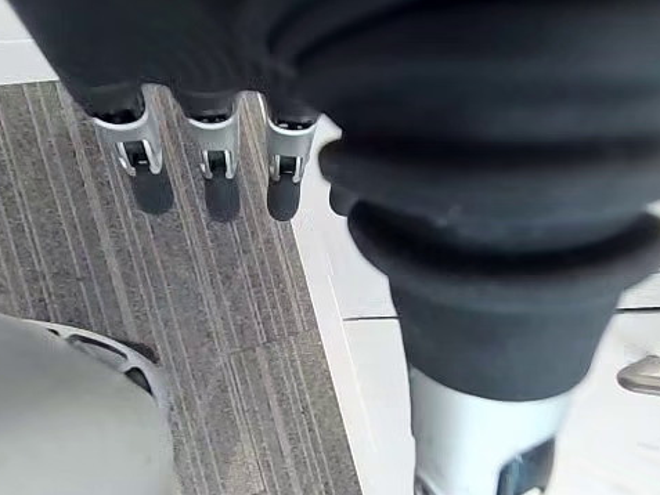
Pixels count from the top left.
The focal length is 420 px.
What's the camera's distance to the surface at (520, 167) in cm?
5.8 centimetres
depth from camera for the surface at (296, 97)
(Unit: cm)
7.7 centimetres
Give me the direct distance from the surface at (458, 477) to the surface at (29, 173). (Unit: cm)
64.2 centimetres
